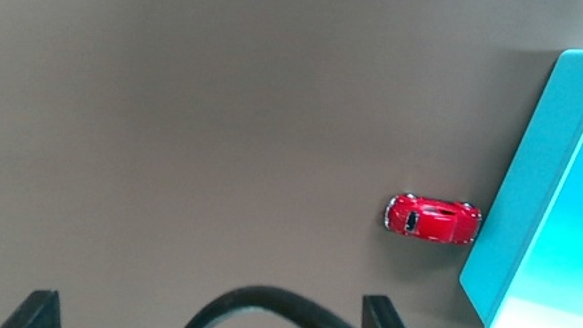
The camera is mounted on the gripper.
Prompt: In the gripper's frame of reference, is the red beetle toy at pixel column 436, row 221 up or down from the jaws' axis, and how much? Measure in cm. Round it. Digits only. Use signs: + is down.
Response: 9

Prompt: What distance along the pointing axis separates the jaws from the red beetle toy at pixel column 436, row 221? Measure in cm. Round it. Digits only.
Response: 36

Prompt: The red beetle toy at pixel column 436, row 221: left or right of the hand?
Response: right

